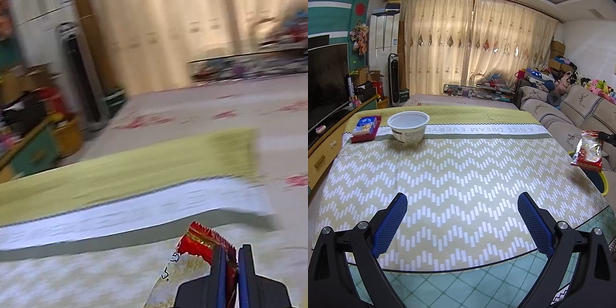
Could you tell me how far apart the surface at [276, 60] and the surface at [65, 91] really are (metres)? Number only.
1.7
Could you tell me how far apart the surface at [285, 141] and the surface at [190, 289] really are (metres)? Number only.
1.4
Could you tell me how far apart the surface at [101, 191] and the surface at [307, 63] really are (metres)? Number only.
2.1
